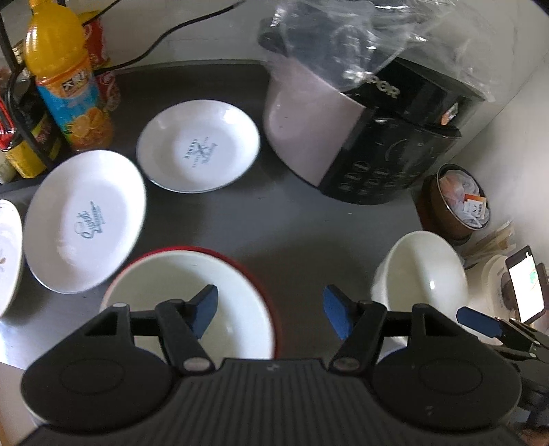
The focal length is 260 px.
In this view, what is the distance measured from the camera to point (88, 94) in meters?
0.239

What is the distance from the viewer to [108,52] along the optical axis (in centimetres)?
30.5

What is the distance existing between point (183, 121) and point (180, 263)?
254 mm

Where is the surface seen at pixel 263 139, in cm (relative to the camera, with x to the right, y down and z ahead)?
(-1.4, -14.3, 39.1)

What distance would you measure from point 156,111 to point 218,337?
37.9 cm

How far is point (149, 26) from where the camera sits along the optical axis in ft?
0.953

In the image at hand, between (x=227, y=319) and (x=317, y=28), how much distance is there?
0.288 m

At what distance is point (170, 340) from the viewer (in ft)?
0.225

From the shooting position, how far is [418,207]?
0.702m

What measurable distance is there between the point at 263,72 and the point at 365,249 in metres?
0.367

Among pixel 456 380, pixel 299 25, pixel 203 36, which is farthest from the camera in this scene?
pixel 203 36

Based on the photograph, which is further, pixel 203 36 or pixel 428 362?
pixel 203 36

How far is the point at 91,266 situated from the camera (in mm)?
268

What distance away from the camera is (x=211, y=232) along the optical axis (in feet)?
1.064

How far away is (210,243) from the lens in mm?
319

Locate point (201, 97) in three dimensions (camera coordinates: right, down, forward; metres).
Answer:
(-0.128, -0.240, 0.411)

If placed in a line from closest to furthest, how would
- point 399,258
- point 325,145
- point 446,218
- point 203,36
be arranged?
point 325,145 → point 399,258 → point 203,36 → point 446,218

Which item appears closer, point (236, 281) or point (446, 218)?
point (236, 281)

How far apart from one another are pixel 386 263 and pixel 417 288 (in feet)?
0.399

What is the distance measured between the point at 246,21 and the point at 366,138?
314mm

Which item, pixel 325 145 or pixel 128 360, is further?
pixel 325 145

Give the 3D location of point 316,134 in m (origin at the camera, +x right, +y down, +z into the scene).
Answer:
(0.050, -0.106, 0.270)

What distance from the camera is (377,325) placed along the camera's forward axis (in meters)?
0.079
